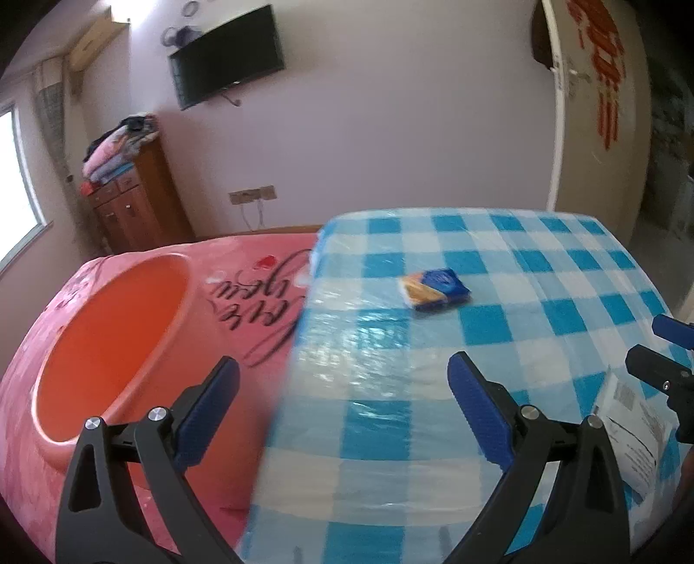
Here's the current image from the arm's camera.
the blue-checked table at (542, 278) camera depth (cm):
28.7
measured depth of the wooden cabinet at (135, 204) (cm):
141.3
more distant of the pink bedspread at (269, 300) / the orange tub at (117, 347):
pink bedspread
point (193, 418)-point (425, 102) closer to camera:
point (193, 418)
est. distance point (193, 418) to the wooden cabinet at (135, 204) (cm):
206.2
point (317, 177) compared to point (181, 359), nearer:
point (181, 359)
